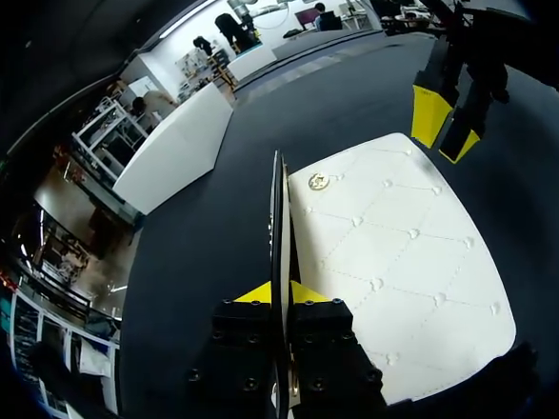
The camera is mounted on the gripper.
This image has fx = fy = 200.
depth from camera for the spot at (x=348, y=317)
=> ~7.4cm
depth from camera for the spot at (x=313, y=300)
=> ~9.2cm
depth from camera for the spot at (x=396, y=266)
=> ~14.9cm
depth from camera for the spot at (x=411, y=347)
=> ~10.4cm
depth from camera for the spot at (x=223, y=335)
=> ~7.0cm
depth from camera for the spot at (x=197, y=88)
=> ~436.8cm
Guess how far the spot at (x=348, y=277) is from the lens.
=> ~16.3cm
